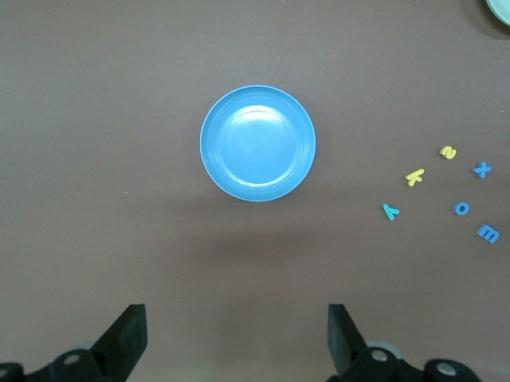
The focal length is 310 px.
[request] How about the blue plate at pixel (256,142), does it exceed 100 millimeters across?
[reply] yep
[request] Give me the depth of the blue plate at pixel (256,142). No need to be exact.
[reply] 0.54 meters
